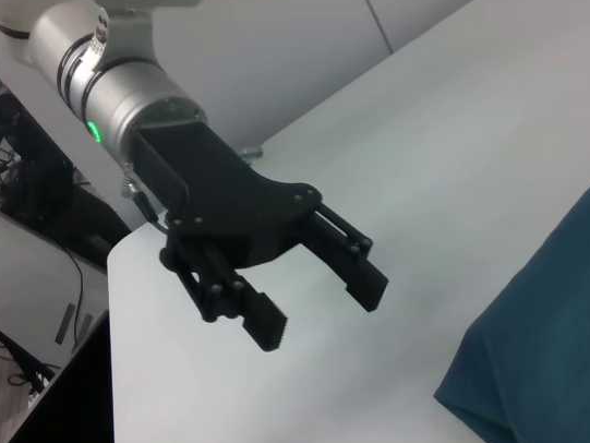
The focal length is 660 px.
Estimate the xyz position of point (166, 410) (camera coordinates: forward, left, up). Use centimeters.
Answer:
(50.1, 9.8, -14.4)

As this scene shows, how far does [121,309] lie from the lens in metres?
0.66

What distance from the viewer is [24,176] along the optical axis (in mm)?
1485

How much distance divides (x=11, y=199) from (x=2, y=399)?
969 mm

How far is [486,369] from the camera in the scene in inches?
13.14

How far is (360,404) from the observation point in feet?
1.32

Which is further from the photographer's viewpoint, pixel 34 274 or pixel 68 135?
pixel 34 274

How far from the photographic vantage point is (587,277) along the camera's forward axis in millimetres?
322

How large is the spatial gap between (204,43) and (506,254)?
46.1cm

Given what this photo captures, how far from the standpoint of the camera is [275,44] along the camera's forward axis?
2.583 feet

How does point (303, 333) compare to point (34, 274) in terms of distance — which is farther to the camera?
point (34, 274)

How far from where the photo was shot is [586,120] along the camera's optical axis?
50.0cm

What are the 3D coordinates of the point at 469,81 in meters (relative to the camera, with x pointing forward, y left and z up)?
(0.643, -0.168, 0.135)

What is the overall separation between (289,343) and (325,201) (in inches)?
6.75

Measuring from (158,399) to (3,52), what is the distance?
40.1 centimetres

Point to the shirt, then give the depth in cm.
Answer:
(563, 361), 29.9 cm

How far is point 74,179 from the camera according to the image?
1628 mm

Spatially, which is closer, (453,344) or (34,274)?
(453,344)
